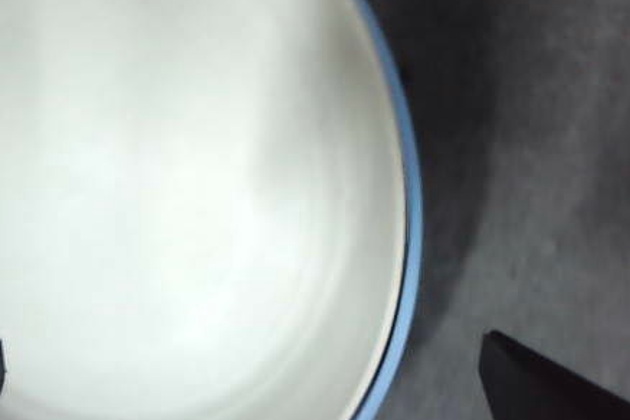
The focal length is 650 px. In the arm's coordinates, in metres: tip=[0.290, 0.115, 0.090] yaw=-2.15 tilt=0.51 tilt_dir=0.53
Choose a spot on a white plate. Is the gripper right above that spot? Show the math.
White plate: pixel (84, 127)
Going straight down, the gripper lands at: (338, 281)
Error right in the picture ≈ -0.084 m
Error up in the picture ≈ 0.038 m
Picture right, in the arm's axes = (cos(yaw), sin(yaw)) = (cos(-2.15), sin(-2.15)) = (-0.547, -0.837)
Picture up, in the arm's axes = (-sin(yaw), cos(yaw)) = (0.837, -0.547)
Move = error right × picture right + error up × picture up = -0.084 × (-0.547, -0.837) + 0.038 × (0.837, -0.547) = (0.078, 0.050) m
Target = tip + move = (0.290, 0.115) + (0.078, 0.050) = (0.368, 0.165) m
Distance to move = √(0.078² + 0.050²) = 0.093 m
Lined up (within 0.02 m)? 0.093 ≥ 0.02, so no
